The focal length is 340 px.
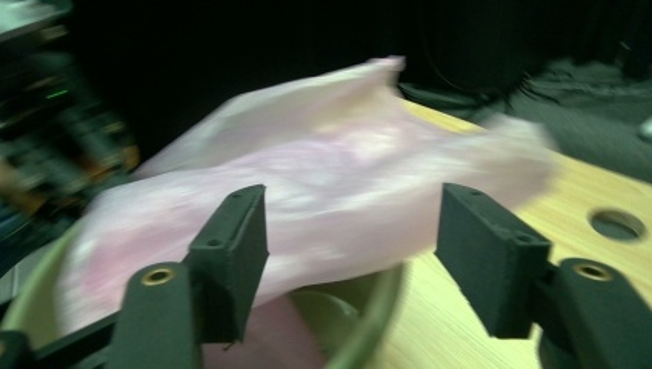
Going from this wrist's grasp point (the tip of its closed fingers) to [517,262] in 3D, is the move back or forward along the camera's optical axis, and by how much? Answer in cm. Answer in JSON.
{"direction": "back", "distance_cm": 4.2}

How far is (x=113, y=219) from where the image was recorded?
19.6 cm

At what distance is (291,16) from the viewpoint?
1.367 metres

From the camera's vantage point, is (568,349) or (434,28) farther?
(434,28)

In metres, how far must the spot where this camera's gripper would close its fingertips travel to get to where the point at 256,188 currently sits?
0.032

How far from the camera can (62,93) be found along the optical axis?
20.5 centimetres

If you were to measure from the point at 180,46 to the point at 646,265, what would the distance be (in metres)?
1.275

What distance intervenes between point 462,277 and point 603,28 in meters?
2.326

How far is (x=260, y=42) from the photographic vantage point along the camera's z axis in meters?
1.339

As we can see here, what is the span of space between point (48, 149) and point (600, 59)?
8.003 feet

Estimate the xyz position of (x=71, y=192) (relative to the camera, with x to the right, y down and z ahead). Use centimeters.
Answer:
(-14.9, 0.5, 19.4)

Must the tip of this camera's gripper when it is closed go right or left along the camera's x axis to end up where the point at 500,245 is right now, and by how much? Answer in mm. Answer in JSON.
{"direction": "right", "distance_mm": 30}

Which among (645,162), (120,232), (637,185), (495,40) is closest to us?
(120,232)

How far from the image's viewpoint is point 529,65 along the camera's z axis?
1.775 meters

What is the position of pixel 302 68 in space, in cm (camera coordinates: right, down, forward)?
(-10.5, -52.5, 151.2)

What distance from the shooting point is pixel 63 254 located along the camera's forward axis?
209 millimetres

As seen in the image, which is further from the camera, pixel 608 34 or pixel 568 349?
pixel 608 34

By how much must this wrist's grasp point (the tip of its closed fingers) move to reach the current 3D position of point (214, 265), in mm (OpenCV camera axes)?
(-33, 11, -41)

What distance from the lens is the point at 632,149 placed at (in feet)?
4.350

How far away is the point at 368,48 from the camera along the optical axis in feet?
5.515

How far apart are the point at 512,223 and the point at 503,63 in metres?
1.828

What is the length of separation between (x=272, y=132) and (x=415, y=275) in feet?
0.740

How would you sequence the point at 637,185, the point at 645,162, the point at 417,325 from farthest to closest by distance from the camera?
the point at 645,162 > the point at 637,185 > the point at 417,325

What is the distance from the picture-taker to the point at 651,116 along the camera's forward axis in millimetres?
1451

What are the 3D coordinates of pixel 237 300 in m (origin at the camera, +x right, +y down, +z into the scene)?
(-0.020, 0.026, 0.075)

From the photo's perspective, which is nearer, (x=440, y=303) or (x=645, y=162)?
(x=440, y=303)

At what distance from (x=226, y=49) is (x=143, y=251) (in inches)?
48.31
